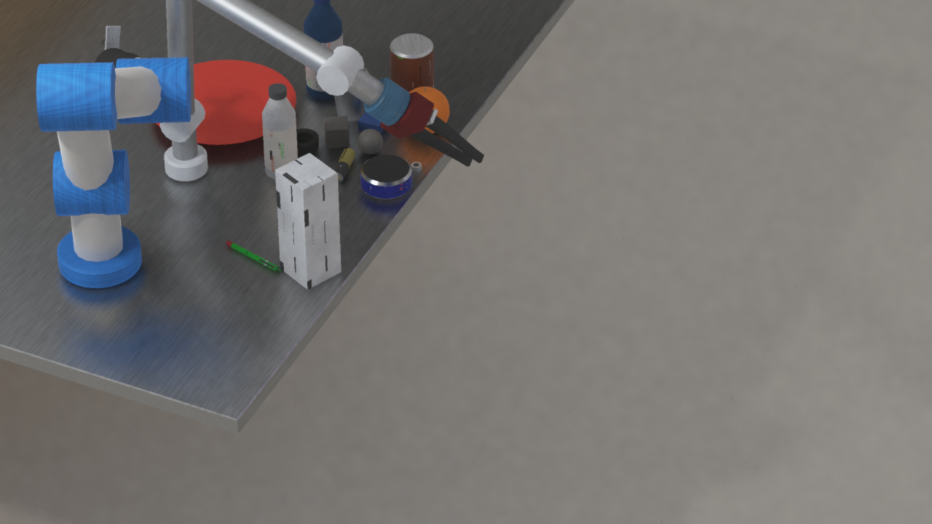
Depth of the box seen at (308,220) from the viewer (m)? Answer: approx. 4.11 m
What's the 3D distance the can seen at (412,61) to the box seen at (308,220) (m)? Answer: approx. 0.51 m
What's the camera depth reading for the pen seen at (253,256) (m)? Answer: approx. 4.24 m
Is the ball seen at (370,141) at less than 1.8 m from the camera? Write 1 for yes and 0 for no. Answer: 0
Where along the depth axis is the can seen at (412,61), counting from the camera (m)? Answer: approx. 4.51 m
